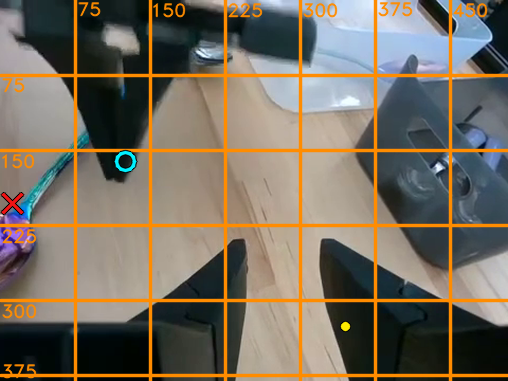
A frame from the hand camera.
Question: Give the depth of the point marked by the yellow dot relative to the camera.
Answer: 8.6 cm.

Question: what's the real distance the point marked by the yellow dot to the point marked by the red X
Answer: 18.5 cm.

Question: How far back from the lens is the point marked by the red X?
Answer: 18.4 cm.

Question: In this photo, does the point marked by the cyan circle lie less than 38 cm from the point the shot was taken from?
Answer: Yes.

